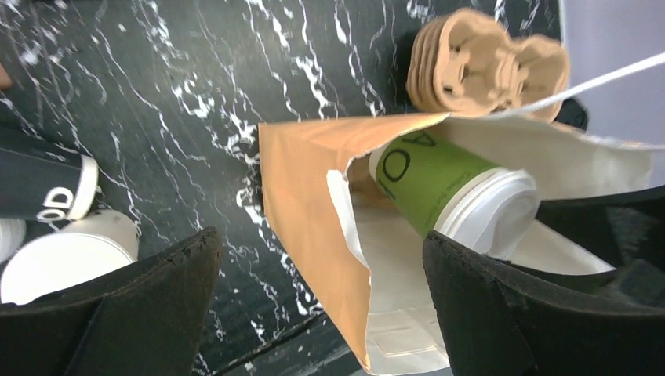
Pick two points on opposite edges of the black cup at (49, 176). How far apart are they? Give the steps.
Real size: about 6.8 cm
Edge pixels: (49, 142), (49, 222)
Apparent size = 222 - 142 = 80 px
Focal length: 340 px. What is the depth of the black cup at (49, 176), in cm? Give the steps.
Depth = focal length * real size / apparent size = 340 * 6.8 / 80 = 28.9 cm
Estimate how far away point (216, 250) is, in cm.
14.1
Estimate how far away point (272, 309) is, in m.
0.46
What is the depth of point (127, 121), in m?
0.34
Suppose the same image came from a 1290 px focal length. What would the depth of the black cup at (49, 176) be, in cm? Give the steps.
Depth = focal length * real size / apparent size = 1290 * 6.8 / 80 = 109.7 cm
